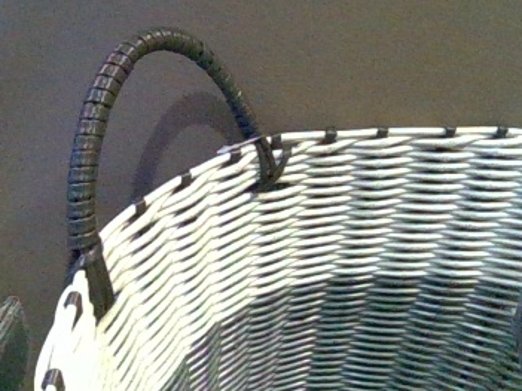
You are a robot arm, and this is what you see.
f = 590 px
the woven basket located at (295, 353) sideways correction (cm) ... 5.6 to the right
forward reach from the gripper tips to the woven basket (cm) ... 23.9
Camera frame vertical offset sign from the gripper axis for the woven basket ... down
